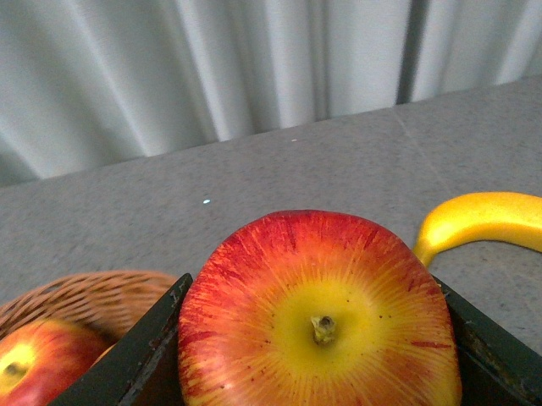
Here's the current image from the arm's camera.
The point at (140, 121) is two inches above the work surface.
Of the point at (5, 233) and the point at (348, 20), the point at (5, 233) is lower.
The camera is ten inches above the work surface.
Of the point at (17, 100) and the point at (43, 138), the point at (17, 100) is higher.
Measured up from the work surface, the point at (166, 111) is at two inches.
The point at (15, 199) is zero inches above the work surface.
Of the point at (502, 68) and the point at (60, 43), the point at (502, 68) is lower.
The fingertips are seven inches off the work surface.
